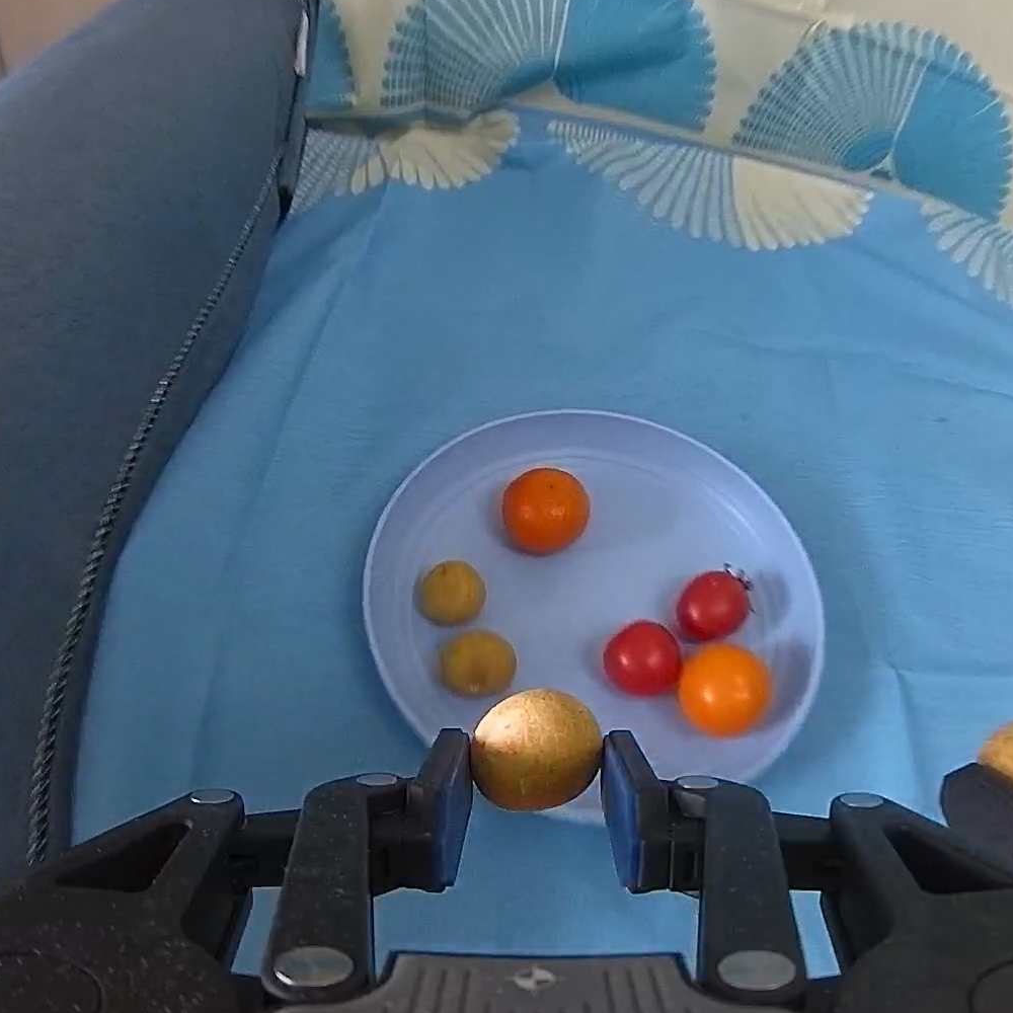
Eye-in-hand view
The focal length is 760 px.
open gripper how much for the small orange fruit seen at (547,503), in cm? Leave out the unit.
3.7
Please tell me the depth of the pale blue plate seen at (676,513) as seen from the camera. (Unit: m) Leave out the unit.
0.349
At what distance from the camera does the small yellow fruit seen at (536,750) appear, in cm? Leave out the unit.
13.5
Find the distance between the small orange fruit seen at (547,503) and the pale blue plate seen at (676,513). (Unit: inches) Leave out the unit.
2.6
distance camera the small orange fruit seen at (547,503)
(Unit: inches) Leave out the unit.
12.6
